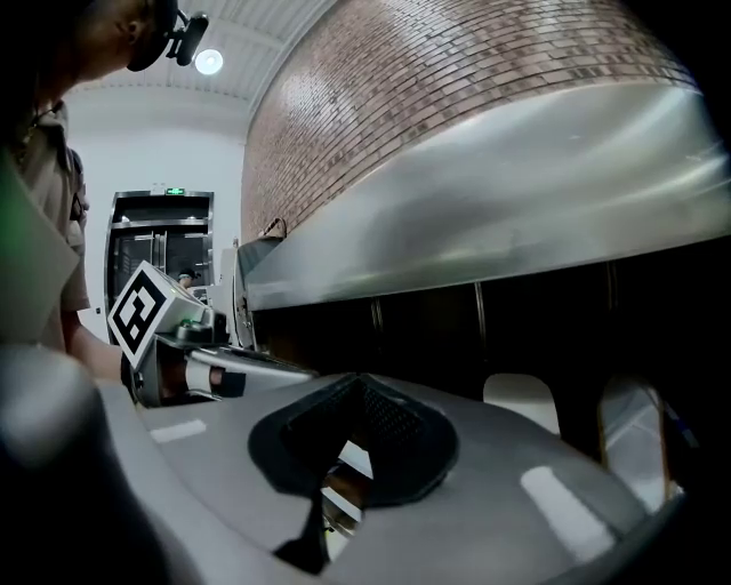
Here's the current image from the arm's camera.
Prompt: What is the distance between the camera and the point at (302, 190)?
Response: 44.7 in.

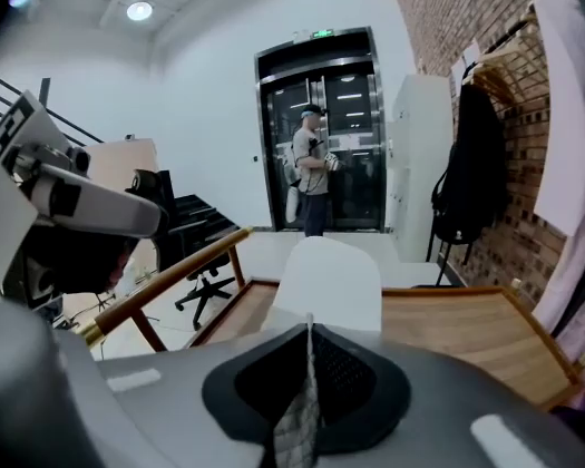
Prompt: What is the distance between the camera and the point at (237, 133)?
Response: 104.2 in.

